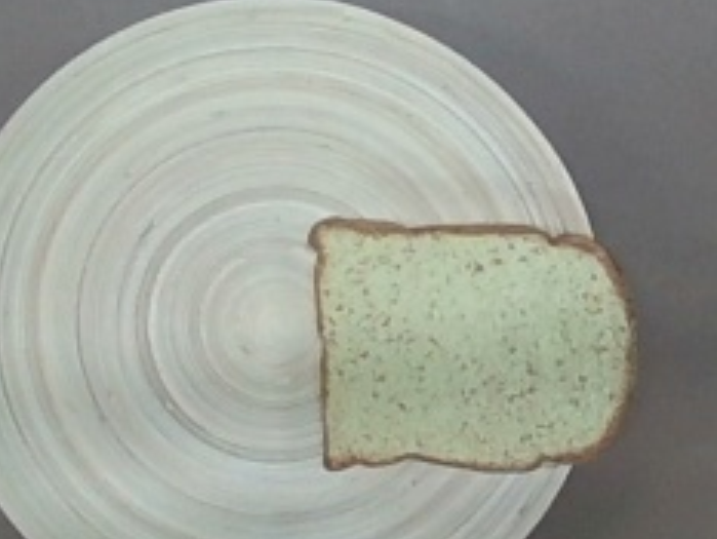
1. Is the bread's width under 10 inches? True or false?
True
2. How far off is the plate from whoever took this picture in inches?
22.4
